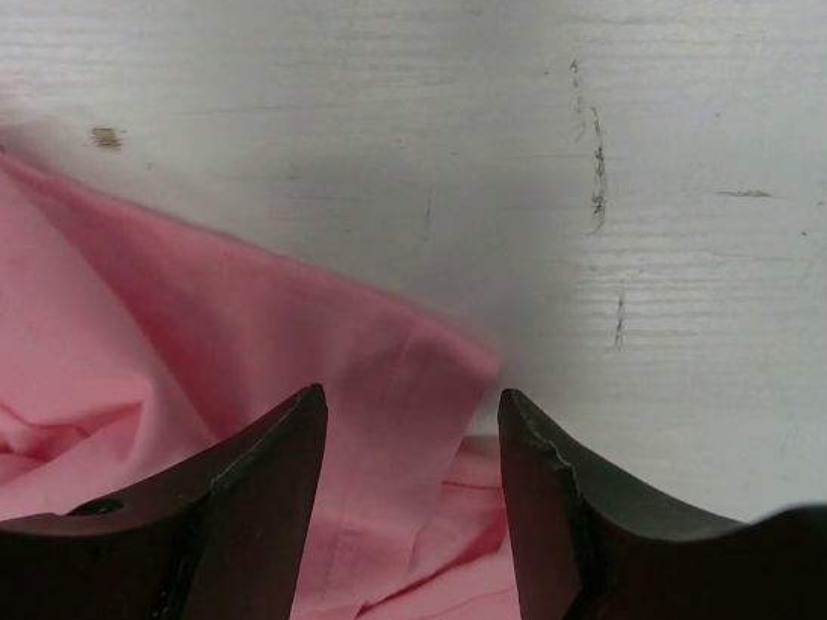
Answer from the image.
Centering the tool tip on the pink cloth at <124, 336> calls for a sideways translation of 68 mm to the left.
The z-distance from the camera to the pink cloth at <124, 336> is 140 mm.
